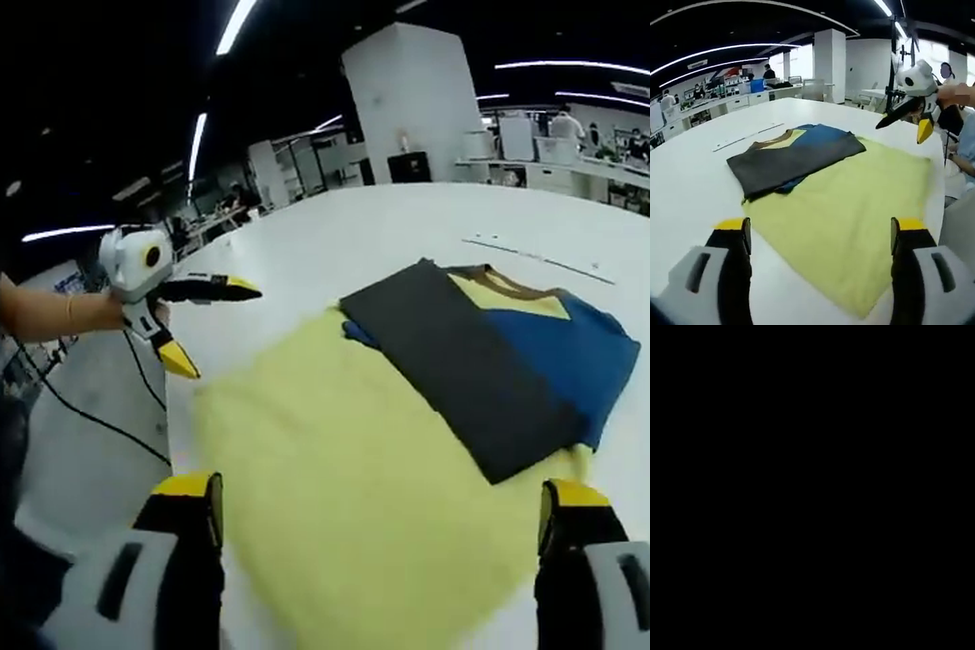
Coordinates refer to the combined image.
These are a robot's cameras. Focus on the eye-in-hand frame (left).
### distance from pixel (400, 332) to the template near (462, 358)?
Approximately 8 centimeters.

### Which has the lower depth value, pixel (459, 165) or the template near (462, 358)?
The template near (462, 358).

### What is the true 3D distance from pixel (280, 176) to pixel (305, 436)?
Approximately 615 centimeters.

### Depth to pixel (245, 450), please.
Approximately 24 centimeters.

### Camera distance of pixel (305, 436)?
Approximately 23 centimeters.

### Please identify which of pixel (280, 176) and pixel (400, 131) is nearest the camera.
Pixel (400, 131).

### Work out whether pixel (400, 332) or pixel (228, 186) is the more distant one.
Pixel (228, 186).

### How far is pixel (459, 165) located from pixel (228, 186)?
Approximately 459 centimeters.

